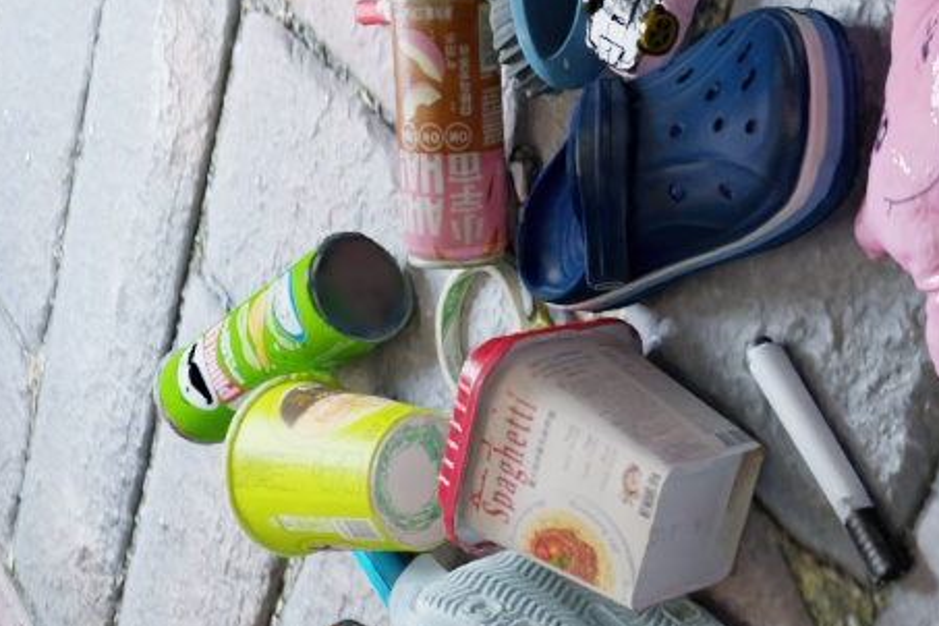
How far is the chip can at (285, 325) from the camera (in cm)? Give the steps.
Edge pixels: (160, 408), (399, 262)
Actual span across the view: about 17.7 cm
Span in pixels = sqrt((399 - 160)^2 + (408 - 262)^2) = 280 px
Focal length: about 1900 px
Depth = focal length * actual span / span in pixels = 1900 * 17.7 / 280 = 120.1 cm
